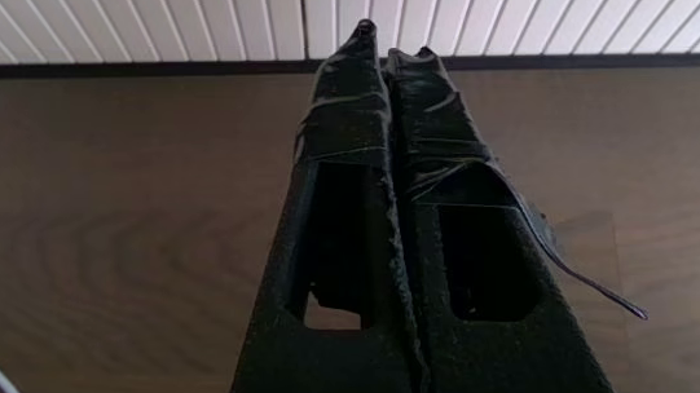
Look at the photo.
Prompt: Depth estimate for point (x=106, y=309), please. Use cm. Just the number.
Response: 76.3

Prompt: Report the point-to-point distance between point (x=531, y=18) and point (x=683, y=157). Use cm. Just the number.
Response: 30.1

Prompt: Can you see whether point (x=531, y=18) or point (x=650, y=124) is farther from the camera?
Response: point (x=650, y=124)

Prompt: How far does point (x=43, y=365) lie from the point of view of this shot in cm? Just the number.
Response: 75.1

Prompt: please estimate depth for point (x=679, y=319)
Use cm. Just the number.
Response: 78.4

Prompt: Point (x=683, y=157) is how far from the camera in cm? Just the number.
Response: 81.8

